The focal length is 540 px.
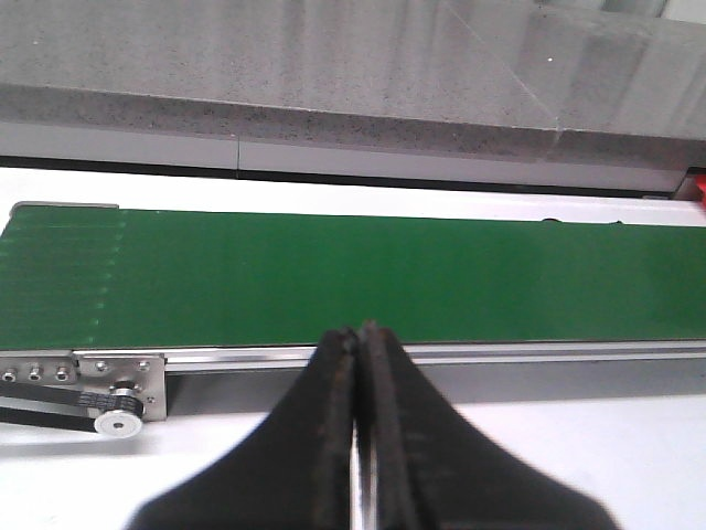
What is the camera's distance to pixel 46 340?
1.098 feet

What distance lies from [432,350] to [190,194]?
0.341 metres

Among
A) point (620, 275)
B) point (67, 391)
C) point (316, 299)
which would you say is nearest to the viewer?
point (67, 391)

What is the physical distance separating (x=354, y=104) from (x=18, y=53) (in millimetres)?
367

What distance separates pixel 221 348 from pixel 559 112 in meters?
0.528

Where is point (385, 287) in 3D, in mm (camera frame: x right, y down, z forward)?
(24, 36, 417)

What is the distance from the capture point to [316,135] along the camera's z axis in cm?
60.5

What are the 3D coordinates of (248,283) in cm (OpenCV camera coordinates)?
(-7.8, 3.2, 40.0)

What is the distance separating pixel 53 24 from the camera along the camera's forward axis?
26.27 inches

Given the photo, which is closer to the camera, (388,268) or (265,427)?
(265,427)

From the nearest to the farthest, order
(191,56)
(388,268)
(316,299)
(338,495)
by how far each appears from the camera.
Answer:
(338,495)
(316,299)
(388,268)
(191,56)

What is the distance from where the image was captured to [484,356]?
1.289ft

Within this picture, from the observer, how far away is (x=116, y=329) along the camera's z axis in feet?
1.148

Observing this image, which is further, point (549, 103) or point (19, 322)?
point (549, 103)

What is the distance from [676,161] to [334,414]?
0.746 meters

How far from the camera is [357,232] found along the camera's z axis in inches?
18.43

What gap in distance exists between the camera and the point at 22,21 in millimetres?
662

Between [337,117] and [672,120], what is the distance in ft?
1.474

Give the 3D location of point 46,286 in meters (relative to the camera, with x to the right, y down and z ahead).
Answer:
(-0.208, 0.031, 0.370)

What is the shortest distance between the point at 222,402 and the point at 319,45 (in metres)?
0.526

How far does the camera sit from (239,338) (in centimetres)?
35.8

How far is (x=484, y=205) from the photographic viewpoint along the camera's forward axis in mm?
662

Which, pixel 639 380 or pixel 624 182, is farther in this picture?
pixel 624 182
